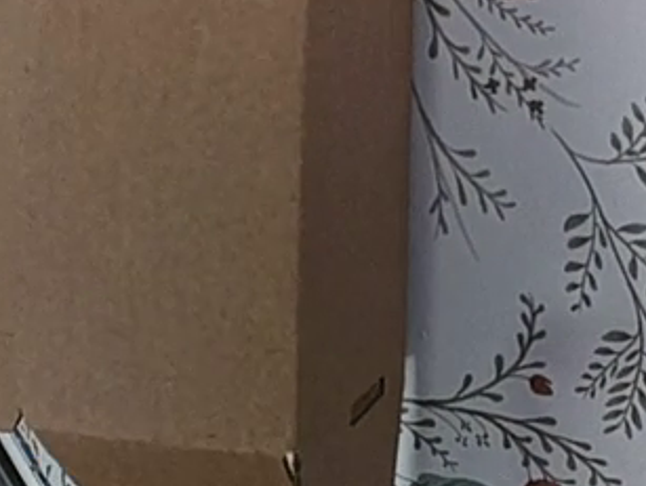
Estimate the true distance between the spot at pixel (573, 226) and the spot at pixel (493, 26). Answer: About 2.3 in.
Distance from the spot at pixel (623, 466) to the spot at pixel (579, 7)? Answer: About 4.8 in.
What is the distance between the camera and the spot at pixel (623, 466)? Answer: About 6.8 in.
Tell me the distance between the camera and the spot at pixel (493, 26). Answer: About 7.3 in.
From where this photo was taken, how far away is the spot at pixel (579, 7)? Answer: About 6.9 in.
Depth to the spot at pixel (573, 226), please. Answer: About 7.0 in.
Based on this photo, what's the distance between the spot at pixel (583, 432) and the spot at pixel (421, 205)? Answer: About 3.0 in.
